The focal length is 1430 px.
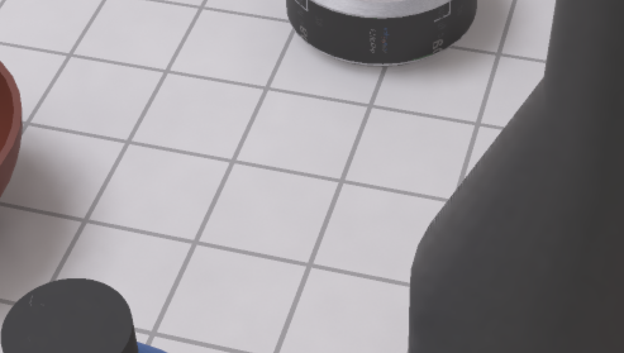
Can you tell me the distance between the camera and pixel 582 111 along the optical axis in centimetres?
23.3

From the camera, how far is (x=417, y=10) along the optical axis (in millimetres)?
590

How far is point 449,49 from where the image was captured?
62.0 centimetres

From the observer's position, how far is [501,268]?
25.4 centimetres

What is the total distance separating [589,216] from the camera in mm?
240

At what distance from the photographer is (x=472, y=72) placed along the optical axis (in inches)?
23.97

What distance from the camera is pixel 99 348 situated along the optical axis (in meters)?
0.321

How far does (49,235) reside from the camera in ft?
1.805

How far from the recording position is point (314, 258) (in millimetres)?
538
